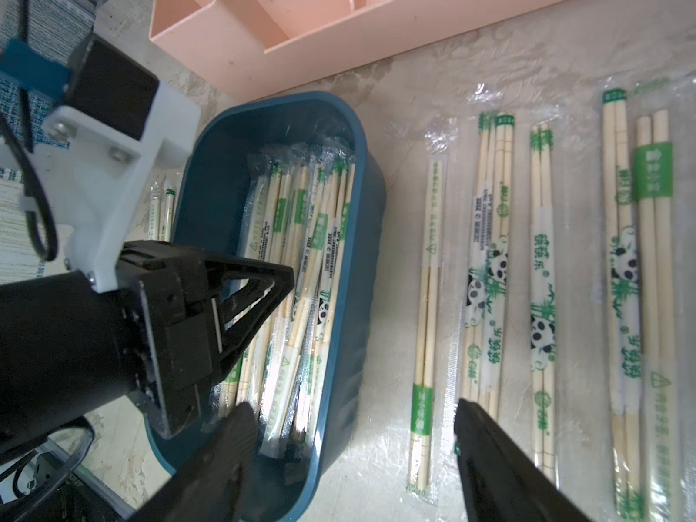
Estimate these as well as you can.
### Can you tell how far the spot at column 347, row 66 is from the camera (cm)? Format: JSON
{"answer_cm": 24.6}

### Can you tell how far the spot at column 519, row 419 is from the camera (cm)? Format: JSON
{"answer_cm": 16.4}

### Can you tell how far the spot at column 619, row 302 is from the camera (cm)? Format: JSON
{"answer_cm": 14.6}

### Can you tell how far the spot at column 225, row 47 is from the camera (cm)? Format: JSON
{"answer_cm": 23.8}

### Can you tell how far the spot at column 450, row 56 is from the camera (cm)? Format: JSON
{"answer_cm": 21.3}

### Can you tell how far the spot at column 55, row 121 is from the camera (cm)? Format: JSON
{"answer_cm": 11.6}

